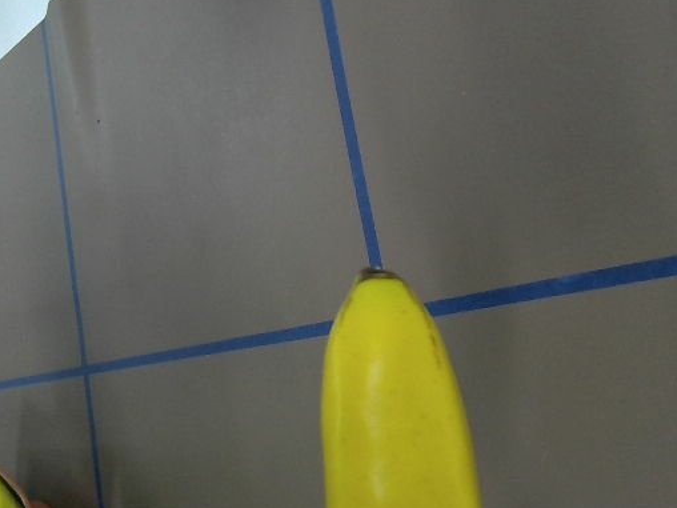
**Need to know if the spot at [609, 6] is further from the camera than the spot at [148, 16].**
no

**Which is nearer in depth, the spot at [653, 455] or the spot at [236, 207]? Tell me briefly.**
Going with the spot at [653, 455].

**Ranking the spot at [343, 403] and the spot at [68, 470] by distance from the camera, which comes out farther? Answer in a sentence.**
The spot at [68, 470] is further.

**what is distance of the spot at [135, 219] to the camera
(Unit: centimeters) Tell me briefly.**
Looks like 59.8 centimetres.

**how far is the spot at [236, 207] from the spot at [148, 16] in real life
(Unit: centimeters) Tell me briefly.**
Somewhere around 21.7 centimetres.

